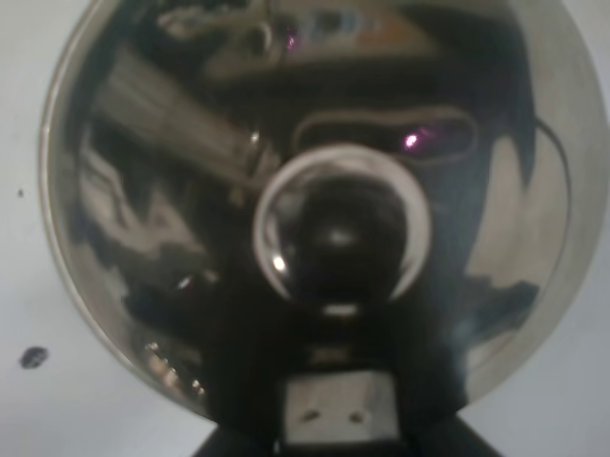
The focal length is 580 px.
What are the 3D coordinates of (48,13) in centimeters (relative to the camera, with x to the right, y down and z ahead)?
(-7.5, -6.3, 17.0)

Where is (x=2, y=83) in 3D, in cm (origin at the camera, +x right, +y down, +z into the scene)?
(-9.0, -4.4, 17.4)

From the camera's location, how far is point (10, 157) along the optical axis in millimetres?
187

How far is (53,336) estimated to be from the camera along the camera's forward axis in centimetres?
24.1

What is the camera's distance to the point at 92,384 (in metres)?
0.268

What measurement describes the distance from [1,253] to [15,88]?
0.204 ft

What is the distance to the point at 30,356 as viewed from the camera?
240 mm

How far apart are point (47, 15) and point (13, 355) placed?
137 mm

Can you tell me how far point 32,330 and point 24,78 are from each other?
0.105 metres

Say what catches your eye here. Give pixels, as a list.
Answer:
- domed lid [192, 190]

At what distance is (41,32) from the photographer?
172mm

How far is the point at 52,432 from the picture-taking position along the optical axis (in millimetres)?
273

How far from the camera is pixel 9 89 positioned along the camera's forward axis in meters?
0.176

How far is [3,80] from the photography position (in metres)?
0.173

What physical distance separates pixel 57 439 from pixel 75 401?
0.080 ft
